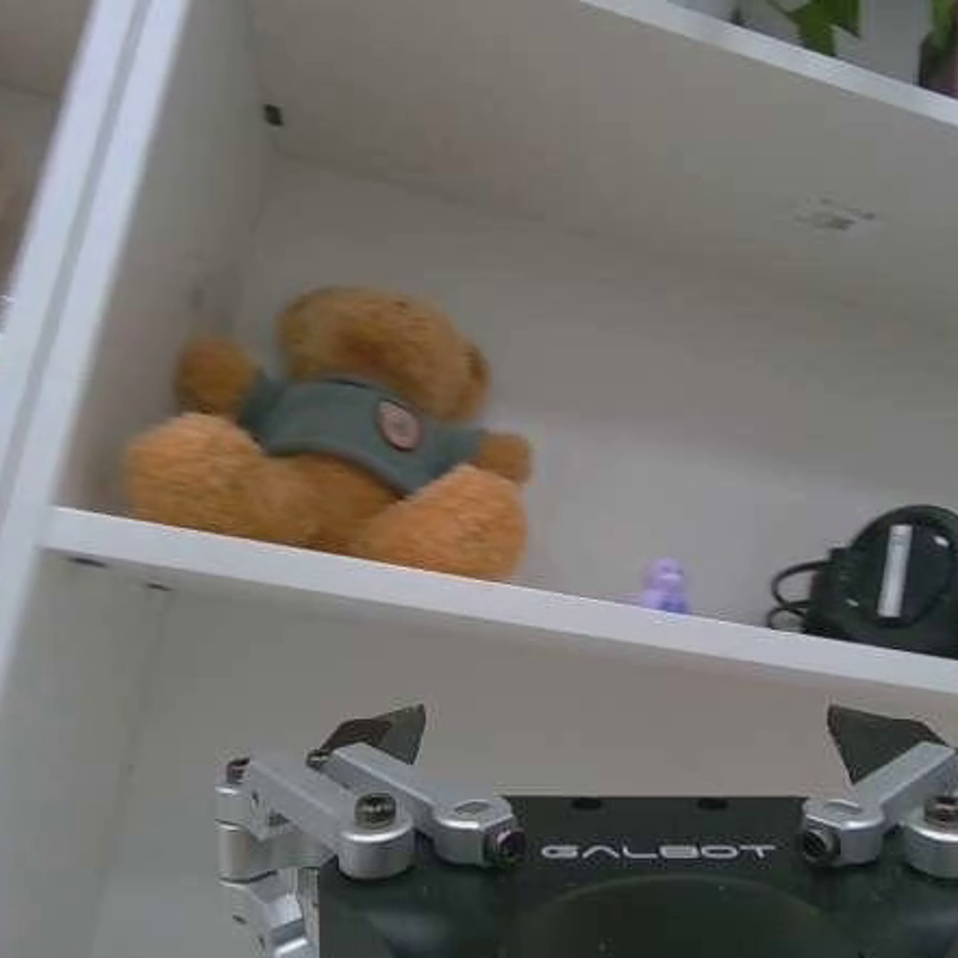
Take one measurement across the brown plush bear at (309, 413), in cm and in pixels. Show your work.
True size ≈ 22.0 cm
Edge pixels: (178, 391), (529, 451)
Size in pixels = √((529 - 178)² + (451 - 391)²) = 356 px
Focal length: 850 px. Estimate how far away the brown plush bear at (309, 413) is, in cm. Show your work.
Distance from the camera = focal length × true size / size in pixels = 850 × 22.0 / 356 = 52.5 cm
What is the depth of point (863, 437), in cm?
74.2
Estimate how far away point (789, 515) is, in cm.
71.4
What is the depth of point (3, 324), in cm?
37.3
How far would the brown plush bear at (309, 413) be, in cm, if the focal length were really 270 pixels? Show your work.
Distance from the camera = focal length × true size / size in pixels = 270 × 22.0 / 356 = 16.7 cm
